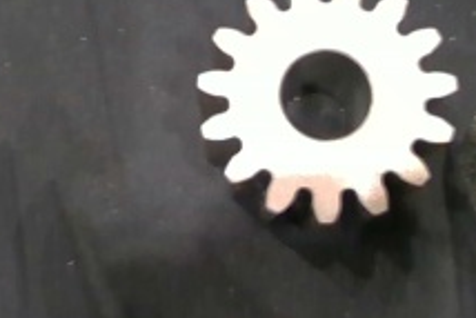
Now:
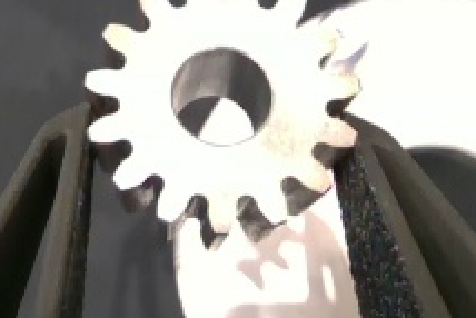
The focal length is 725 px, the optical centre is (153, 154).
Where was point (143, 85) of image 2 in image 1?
moved
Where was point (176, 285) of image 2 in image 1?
out of view
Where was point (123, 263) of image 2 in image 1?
out of view
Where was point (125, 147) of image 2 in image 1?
on the gripper
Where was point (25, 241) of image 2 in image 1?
on the gripper
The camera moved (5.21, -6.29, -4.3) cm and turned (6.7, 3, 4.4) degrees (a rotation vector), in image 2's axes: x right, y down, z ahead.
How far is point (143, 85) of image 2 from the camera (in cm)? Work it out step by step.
Same point in image 1: it moved, so can't triangulate
Depth by eye ≈ 10.7 cm
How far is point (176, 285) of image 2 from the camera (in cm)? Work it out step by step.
Same point in image 1: out of view, so can't triangulate
Depth by eye ≈ 19.4 cm
